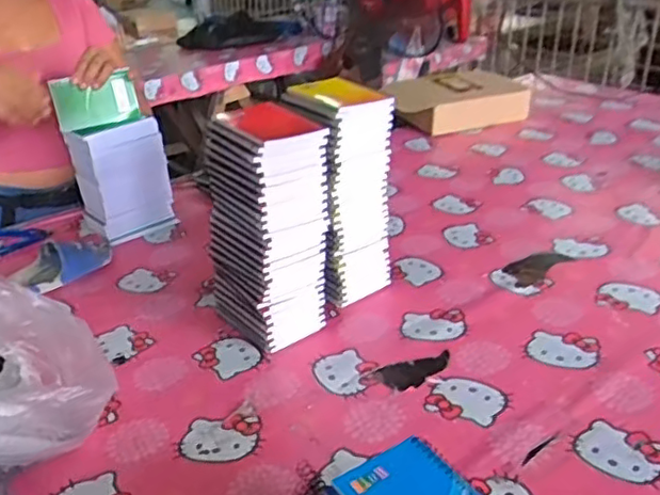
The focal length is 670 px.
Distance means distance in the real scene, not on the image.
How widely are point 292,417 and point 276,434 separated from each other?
0.032 meters

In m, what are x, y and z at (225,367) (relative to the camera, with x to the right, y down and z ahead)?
(-0.132, 0.152, 0.839)

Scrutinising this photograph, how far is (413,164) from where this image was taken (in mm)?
1469

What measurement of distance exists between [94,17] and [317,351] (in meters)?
0.907

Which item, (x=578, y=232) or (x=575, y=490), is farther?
(x=578, y=232)

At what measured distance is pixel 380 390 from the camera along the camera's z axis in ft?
2.574

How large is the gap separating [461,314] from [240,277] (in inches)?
12.28

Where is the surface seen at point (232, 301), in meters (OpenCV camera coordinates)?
(-0.128, 0.071, 0.876)

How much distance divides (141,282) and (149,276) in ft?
0.057

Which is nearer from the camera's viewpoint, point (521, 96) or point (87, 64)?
point (87, 64)

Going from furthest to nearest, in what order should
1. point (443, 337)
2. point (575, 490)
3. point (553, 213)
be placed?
point (553, 213)
point (443, 337)
point (575, 490)

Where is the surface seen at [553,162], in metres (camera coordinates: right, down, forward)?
(0.480, -0.182, 1.455)

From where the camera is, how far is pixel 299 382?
80.2 cm

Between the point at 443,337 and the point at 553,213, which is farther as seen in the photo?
the point at 553,213

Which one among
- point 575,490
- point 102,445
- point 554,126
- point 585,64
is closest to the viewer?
point 575,490

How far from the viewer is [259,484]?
0.664 metres

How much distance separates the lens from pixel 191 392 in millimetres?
795

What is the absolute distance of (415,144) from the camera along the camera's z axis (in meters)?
1.543

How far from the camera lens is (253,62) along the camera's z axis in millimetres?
2665

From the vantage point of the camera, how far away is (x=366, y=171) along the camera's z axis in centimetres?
87.5

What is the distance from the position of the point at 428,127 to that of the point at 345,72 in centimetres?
106.7

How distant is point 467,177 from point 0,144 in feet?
3.071

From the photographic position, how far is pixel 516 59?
7.481 feet
